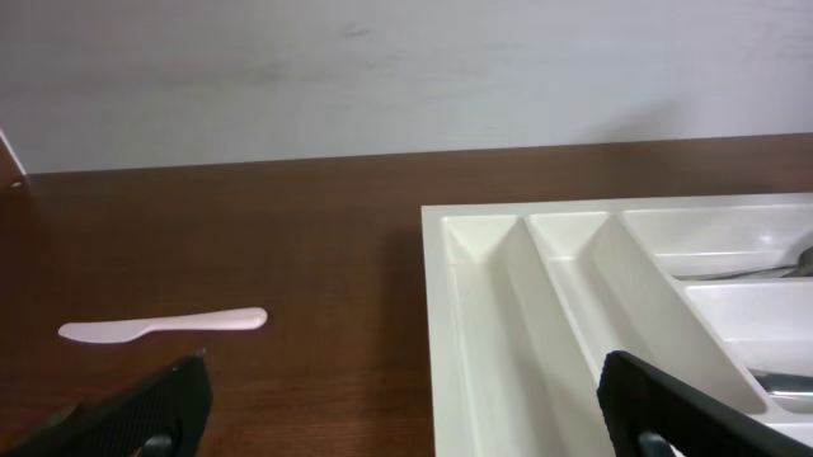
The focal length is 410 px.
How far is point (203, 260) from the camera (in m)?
0.41
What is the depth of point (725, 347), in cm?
22.8
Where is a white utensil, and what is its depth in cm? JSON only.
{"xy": [247, 317], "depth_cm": 34.0}
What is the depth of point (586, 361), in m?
0.25
